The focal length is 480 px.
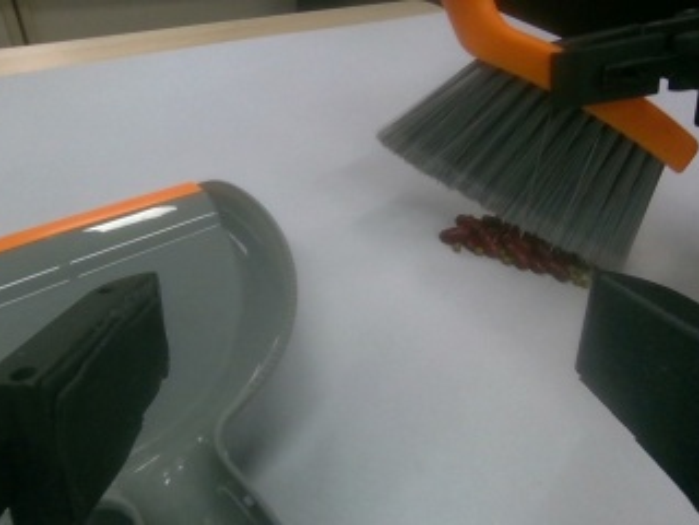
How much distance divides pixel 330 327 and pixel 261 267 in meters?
0.041

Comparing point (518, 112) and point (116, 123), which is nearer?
point (518, 112)

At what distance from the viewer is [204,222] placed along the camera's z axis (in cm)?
23.4

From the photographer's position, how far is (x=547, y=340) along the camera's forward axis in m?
0.222

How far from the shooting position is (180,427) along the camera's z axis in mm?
160

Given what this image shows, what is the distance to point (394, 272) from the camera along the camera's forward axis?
0.238m

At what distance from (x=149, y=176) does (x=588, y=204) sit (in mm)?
230

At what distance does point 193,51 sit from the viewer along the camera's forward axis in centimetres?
39.1

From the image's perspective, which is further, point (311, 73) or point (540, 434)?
point (311, 73)

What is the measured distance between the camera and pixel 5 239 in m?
0.205

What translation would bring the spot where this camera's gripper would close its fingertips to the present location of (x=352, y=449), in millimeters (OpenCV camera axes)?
(-3, 59, 55)

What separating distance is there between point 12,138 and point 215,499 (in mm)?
246

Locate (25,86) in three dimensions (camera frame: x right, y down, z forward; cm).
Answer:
(-22.1, -12.0, 31.0)

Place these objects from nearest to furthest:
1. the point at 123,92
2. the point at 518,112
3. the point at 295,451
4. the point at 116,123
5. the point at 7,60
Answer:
the point at 295,451
the point at 518,112
the point at 116,123
the point at 123,92
the point at 7,60

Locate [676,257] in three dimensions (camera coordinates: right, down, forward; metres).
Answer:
(0.193, -0.003, 0.289)

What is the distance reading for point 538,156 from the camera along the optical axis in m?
0.228

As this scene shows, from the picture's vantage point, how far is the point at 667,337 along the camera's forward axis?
74 mm

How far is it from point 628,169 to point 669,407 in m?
0.188

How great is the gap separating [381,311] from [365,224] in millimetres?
62

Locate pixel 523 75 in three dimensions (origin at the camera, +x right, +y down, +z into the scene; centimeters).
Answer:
(7.6, -8.2, 21.1)

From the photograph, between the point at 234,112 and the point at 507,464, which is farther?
the point at 234,112

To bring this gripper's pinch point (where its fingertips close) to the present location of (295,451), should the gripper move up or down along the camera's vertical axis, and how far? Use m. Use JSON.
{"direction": "down", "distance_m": 0.058}

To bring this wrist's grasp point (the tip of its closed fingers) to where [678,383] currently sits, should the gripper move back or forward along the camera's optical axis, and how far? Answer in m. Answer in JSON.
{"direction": "back", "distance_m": 0.042}

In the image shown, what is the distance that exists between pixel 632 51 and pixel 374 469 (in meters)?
0.185

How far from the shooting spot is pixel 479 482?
0.168m

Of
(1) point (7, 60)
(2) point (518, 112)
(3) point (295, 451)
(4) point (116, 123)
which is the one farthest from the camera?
(1) point (7, 60)

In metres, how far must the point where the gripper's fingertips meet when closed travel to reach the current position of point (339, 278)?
0.115
